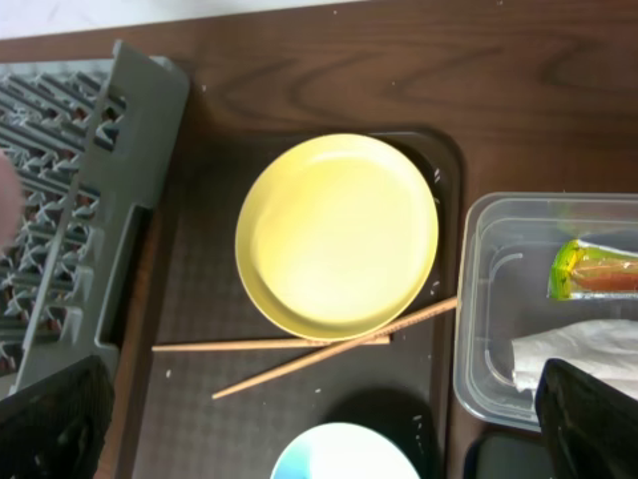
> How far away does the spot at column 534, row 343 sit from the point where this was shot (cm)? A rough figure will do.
30 centimeters
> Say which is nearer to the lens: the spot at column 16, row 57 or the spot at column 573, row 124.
the spot at column 573, row 124
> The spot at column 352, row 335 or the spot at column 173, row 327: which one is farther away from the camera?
the spot at column 173, row 327
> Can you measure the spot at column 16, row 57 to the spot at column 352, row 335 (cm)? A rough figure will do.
65 centimeters
